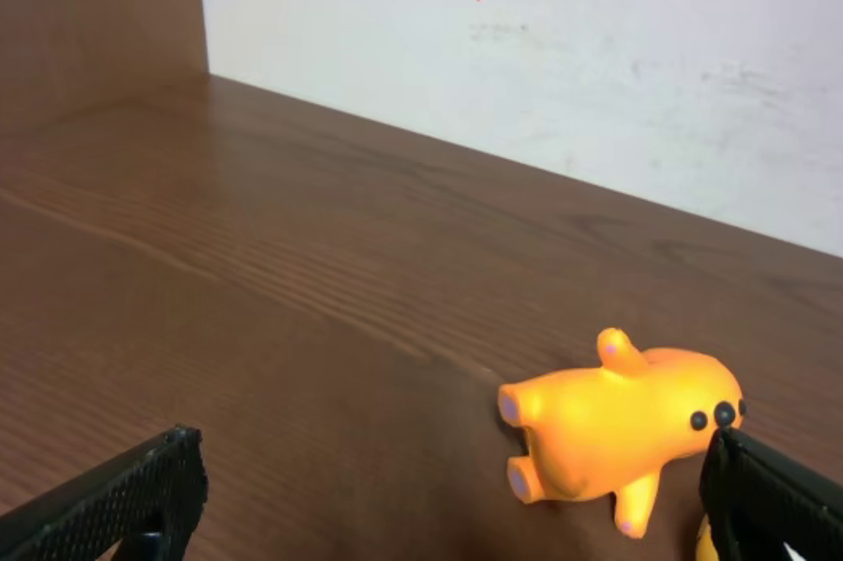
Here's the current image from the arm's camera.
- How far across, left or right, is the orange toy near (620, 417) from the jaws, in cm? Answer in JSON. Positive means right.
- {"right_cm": 8.2}
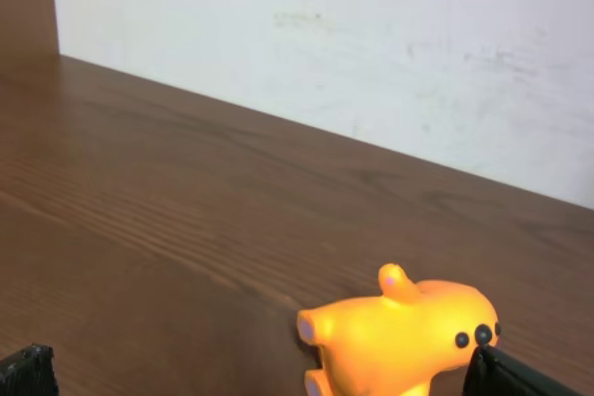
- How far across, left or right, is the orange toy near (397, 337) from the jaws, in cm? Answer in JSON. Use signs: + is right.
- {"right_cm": 8.2}
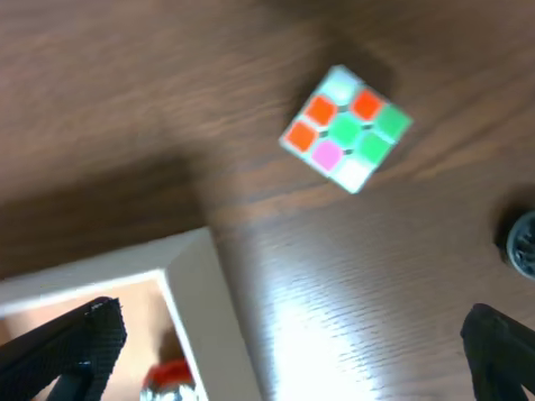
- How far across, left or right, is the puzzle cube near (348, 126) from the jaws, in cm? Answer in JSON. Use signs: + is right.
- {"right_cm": 3.5}
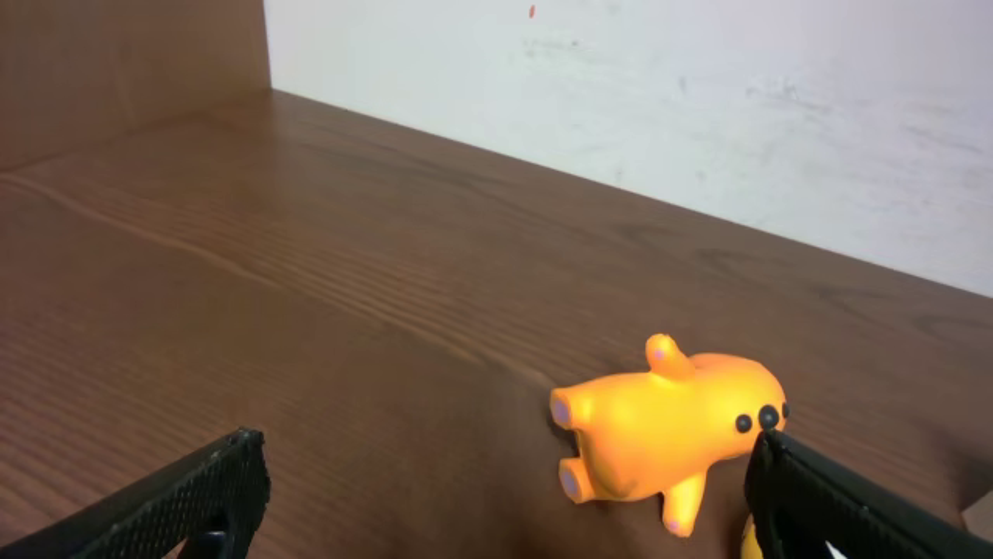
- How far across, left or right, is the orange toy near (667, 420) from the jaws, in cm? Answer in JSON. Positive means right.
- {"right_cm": 8.2}
